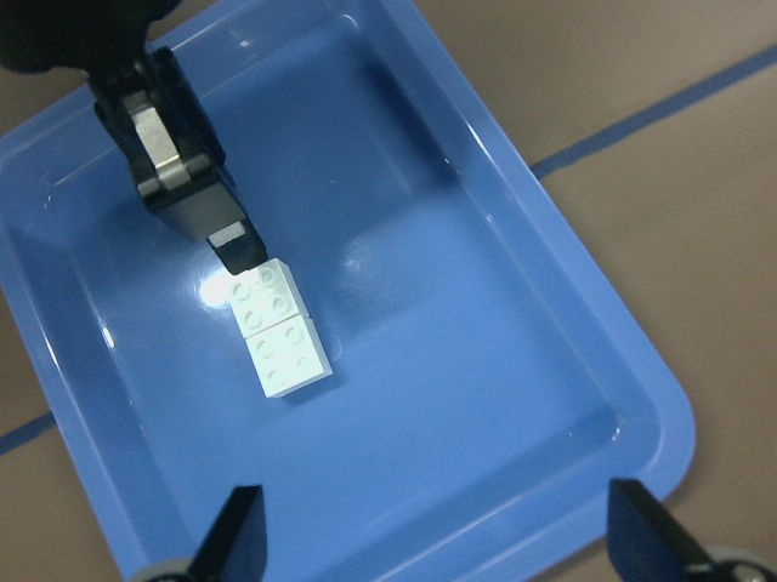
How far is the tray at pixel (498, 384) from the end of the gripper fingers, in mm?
133
